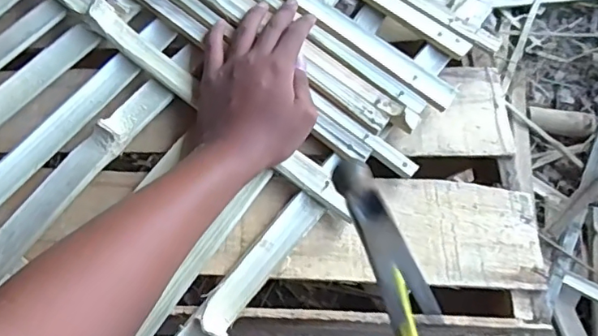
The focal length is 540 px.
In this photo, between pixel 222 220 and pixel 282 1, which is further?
pixel 282 1

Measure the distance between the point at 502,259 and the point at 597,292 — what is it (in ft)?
1.390

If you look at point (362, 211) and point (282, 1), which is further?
point (282, 1)

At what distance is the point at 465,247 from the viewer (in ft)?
1.620

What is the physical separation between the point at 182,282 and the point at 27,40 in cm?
28.4

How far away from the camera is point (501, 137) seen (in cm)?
53.1

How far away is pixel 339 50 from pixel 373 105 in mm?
64

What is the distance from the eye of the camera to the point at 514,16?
0.958 m

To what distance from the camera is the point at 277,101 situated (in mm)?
455

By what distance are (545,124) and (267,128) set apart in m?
0.601

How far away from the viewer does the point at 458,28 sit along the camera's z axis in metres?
0.533

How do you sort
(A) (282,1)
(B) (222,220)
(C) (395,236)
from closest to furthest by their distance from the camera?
(C) (395,236) → (B) (222,220) → (A) (282,1)

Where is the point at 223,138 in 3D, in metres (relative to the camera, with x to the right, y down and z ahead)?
(-0.065, -0.026, 0.444)

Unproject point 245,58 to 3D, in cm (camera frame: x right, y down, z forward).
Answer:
(-5.0, -9.9, 47.6)

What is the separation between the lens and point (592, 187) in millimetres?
846

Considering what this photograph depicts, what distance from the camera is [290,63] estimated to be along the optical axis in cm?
47.9

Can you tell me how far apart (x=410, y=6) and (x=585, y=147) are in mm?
500

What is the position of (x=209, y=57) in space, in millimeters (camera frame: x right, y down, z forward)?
(-85, -104, 487)

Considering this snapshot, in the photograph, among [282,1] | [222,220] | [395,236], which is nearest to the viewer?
[395,236]

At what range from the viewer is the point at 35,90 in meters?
0.482

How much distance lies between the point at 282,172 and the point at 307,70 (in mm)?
99

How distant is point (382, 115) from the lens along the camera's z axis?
50.2cm

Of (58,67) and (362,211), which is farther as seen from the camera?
(58,67)
